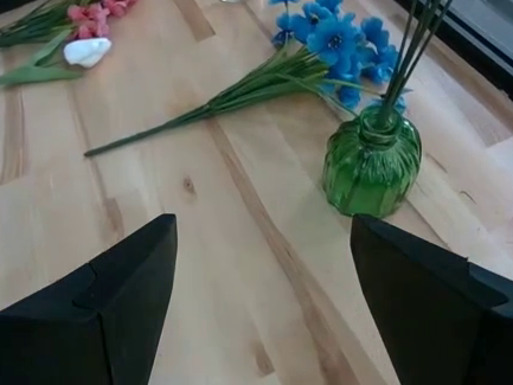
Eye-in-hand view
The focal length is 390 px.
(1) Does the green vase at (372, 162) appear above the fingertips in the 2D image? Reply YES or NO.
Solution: YES.
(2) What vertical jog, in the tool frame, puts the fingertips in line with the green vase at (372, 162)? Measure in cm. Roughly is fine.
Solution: It's 3 centimetres down.
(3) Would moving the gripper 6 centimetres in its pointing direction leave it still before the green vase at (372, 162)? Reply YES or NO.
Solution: YES
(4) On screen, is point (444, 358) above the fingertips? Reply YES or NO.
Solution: NO.
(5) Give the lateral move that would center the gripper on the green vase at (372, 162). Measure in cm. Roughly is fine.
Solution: Something like 8 centimetres right.
